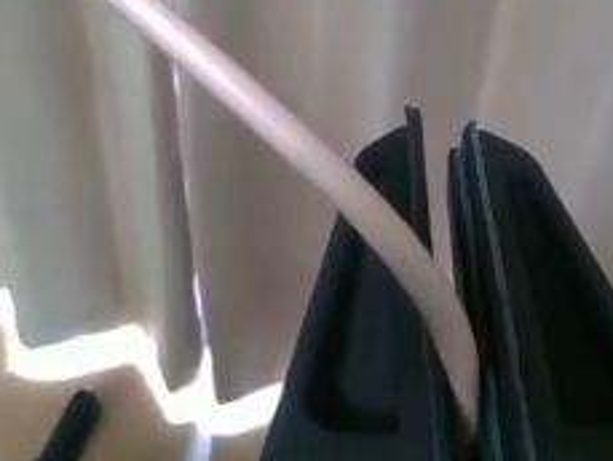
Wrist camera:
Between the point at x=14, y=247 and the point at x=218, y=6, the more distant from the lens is the point at x=14, y=247.
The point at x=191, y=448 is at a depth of 1157 millimetres.
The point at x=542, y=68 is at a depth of 706 millimetres.
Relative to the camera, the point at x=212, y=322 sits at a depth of 1084 millimetres.
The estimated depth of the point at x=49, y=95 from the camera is 807 millimetres.
